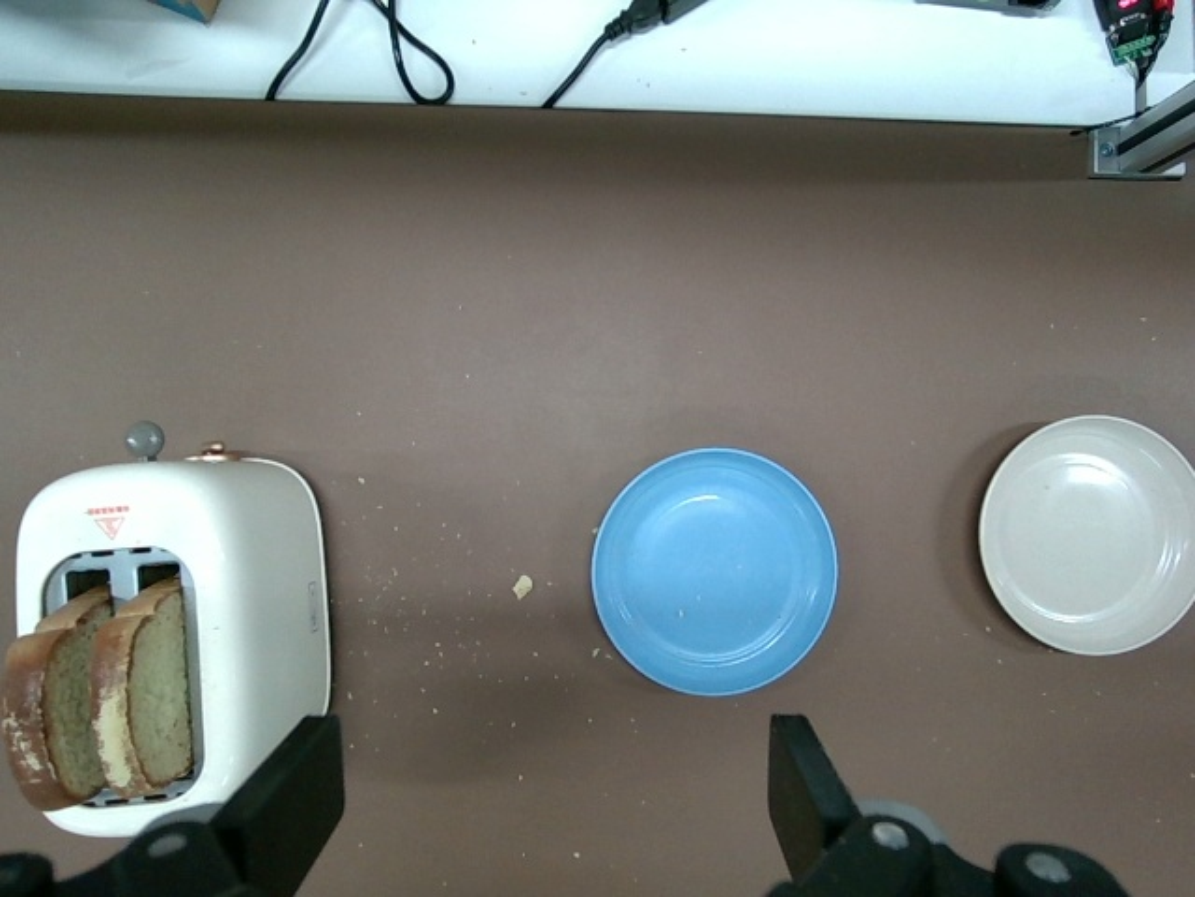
For my lab report, what is the width of the blue plate at pixel (x=716, y=559)? (Unit: centimeters)
19.8 centimeters
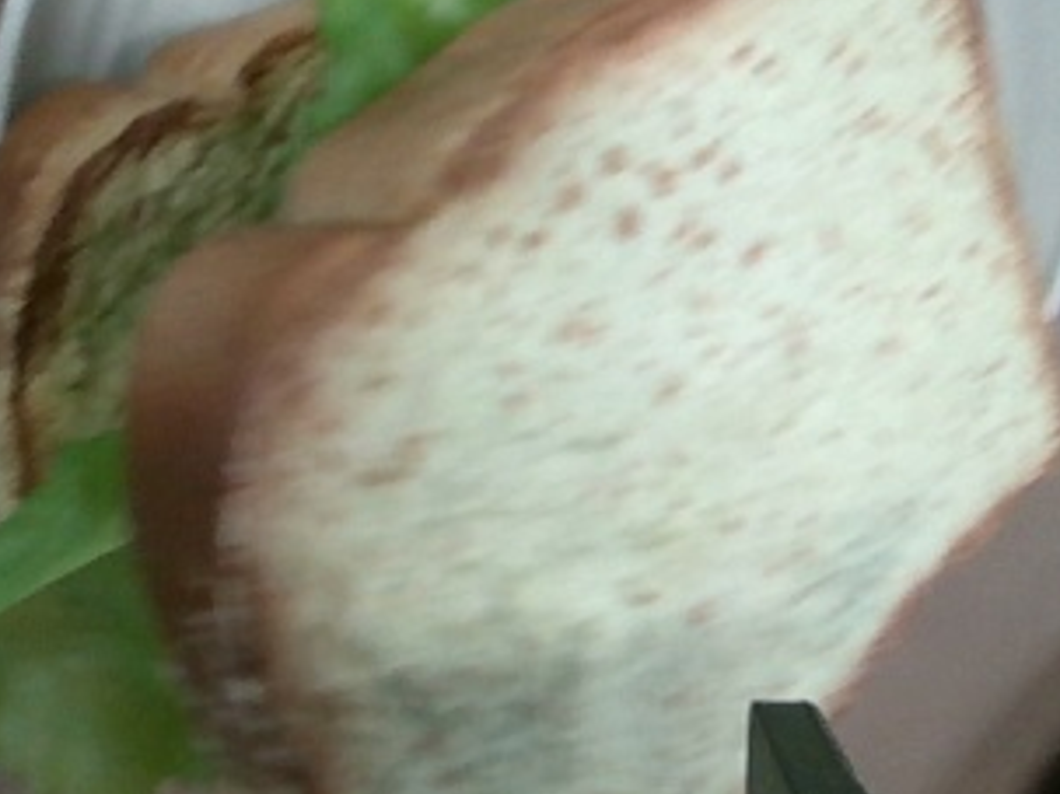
For my lab report, what is the width of the bread slice at pixel (x=624, y=362)? (Unit: centimeters)
11.6 centimeters
